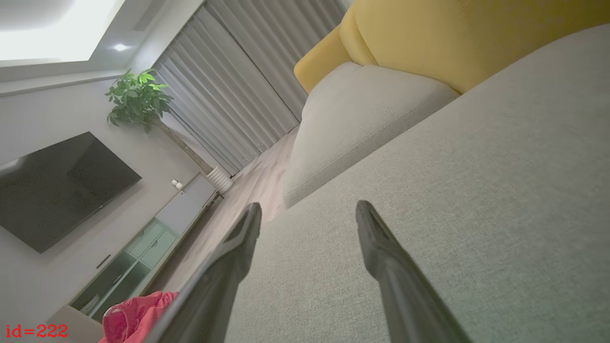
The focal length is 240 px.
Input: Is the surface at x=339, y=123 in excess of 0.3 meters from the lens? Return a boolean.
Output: true
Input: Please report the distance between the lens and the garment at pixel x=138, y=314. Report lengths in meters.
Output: around 0.48 meters
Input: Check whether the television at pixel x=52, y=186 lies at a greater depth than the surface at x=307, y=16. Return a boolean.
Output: false
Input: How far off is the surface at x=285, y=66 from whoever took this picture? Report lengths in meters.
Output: around 3.46 meters
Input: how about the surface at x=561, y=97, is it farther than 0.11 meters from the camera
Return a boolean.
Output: true
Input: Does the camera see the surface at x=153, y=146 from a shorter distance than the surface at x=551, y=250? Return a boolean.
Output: false
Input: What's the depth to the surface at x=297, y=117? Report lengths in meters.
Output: around 3.82 meters
